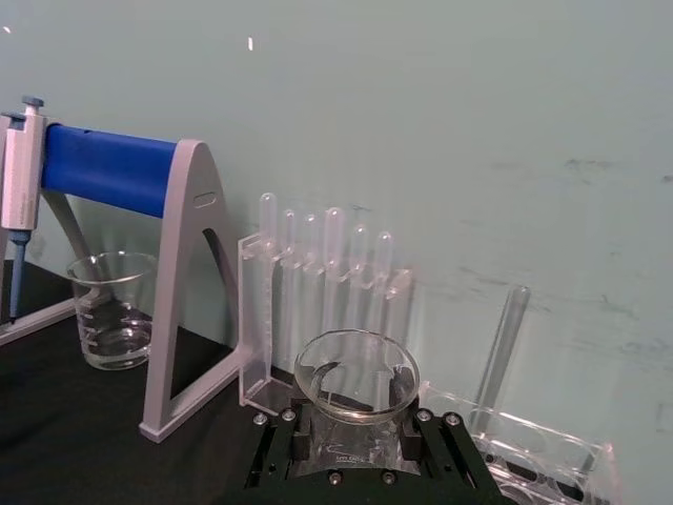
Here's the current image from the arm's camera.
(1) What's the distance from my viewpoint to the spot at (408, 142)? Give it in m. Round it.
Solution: 0.35 m.
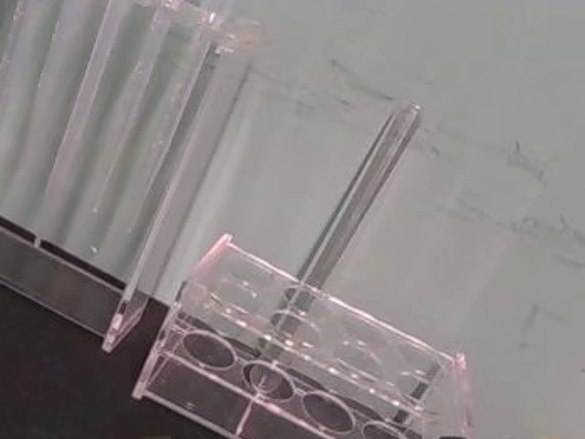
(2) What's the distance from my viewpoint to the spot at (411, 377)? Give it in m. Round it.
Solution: 0.40 m.
